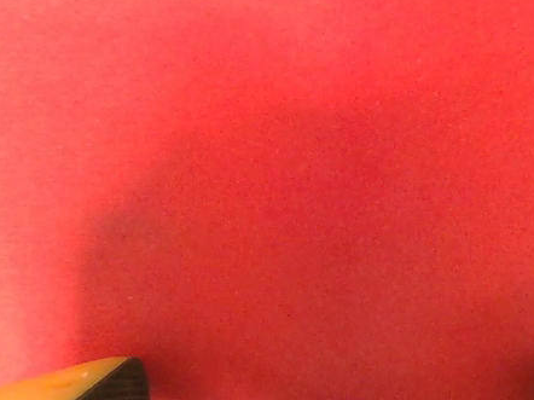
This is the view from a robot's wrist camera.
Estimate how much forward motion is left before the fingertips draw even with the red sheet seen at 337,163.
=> Something like 0.009 m.
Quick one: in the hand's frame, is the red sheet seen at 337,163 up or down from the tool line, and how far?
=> It's 0.041 m up.
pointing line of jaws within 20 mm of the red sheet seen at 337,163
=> No.
